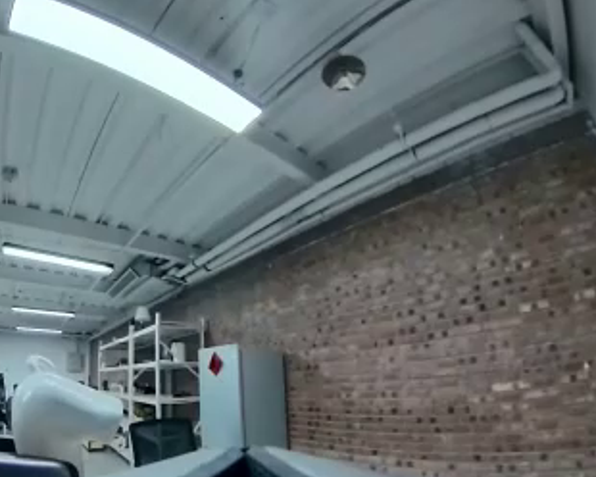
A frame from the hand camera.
From the look of it, pixel column 427, row 454 is 4.7 ft from the camera.
The z-distance from the camera to pixel column 62, row 324 is 12.5 ft.
The straight-line distance between pixel column 62, row 324 and pixel column 339, row 100 is 17.1 ft.
